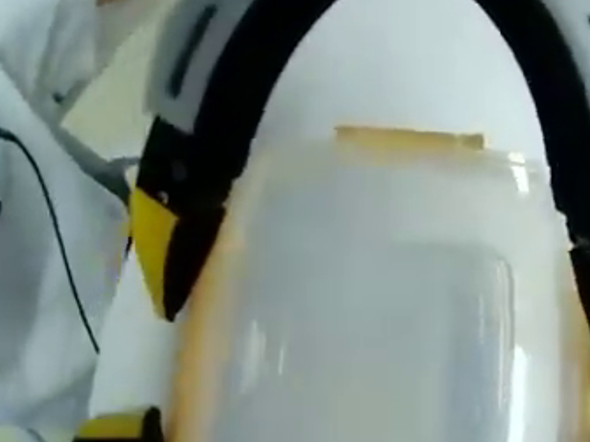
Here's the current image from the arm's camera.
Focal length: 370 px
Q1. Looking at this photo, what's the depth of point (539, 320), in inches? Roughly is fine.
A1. 6 inches

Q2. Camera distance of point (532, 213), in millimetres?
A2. 192 millimetres

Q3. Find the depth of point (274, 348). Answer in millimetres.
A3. 192 millimetres

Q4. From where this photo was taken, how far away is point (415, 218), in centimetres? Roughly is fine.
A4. 21 centimetres

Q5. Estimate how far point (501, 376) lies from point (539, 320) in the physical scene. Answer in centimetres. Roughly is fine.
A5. 4 centimetres

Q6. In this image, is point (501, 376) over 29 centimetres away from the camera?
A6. no

